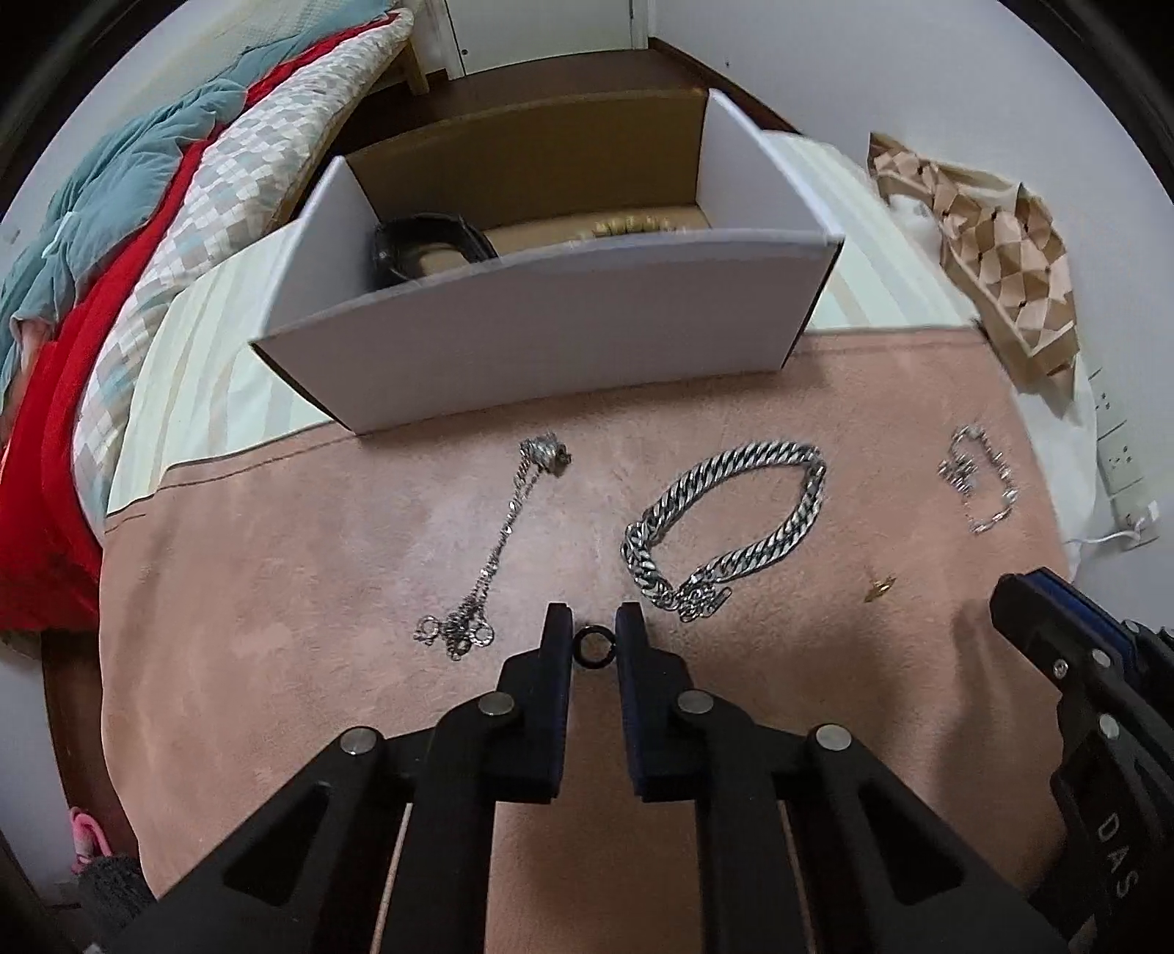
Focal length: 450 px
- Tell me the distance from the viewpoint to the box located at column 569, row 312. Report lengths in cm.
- Depth: 12.1cm.
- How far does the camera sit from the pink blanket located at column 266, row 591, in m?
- Around 0.148m.
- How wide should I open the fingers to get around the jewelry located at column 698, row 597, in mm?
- The jewelry located at column 698, row 597: about 41mm.
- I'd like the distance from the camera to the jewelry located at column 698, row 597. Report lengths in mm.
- About 138mm from the camera.
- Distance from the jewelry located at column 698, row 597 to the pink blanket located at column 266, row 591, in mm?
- About 168mm apart.
